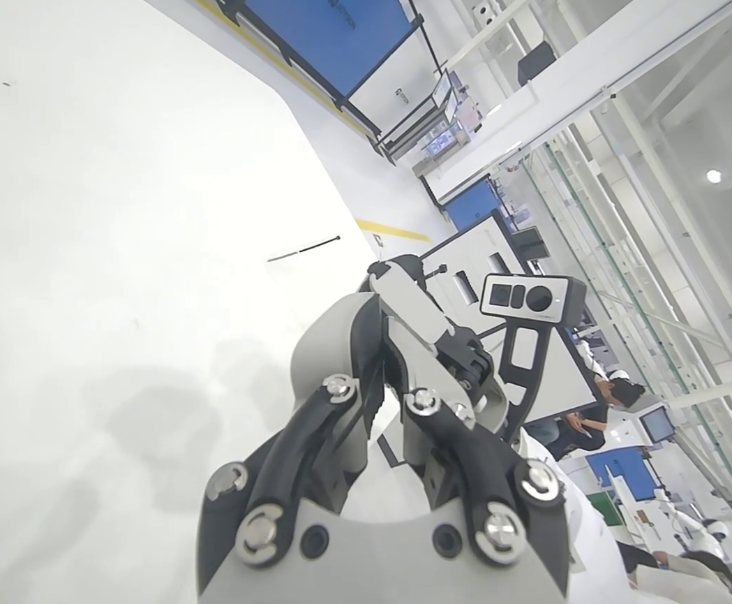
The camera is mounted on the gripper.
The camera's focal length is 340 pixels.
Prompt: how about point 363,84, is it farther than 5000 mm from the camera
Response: No.

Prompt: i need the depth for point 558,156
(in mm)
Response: About 4441 mm.

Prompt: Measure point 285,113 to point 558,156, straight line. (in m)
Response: About 5.152 m.

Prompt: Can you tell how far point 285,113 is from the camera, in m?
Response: About 0.557 m.

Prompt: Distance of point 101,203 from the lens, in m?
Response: About 0.230 m.

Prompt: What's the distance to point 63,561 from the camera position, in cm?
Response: About 13.1 cm.

